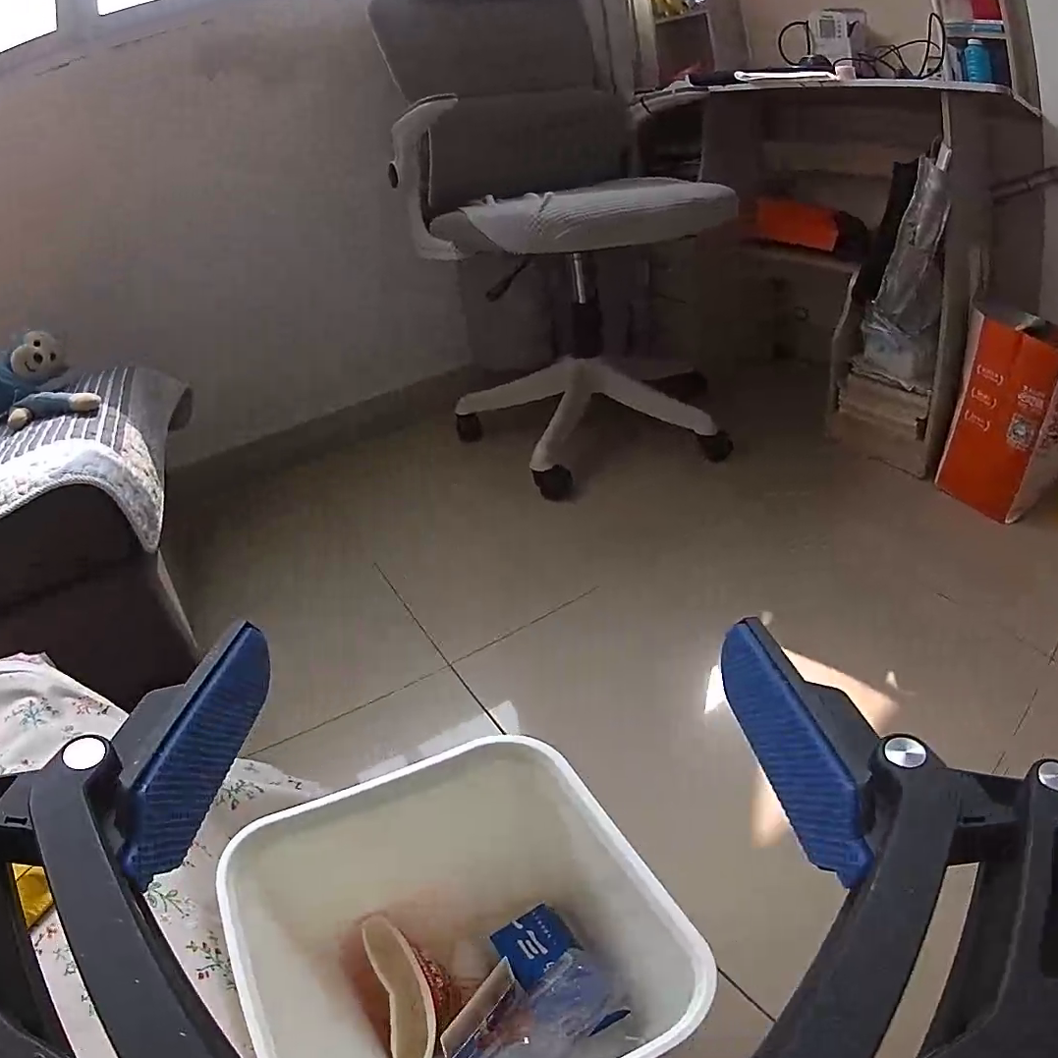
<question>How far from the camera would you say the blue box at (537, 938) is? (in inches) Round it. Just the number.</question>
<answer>15</answer>
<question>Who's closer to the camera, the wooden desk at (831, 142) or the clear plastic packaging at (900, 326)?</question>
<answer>clear plastic packaging</answer>
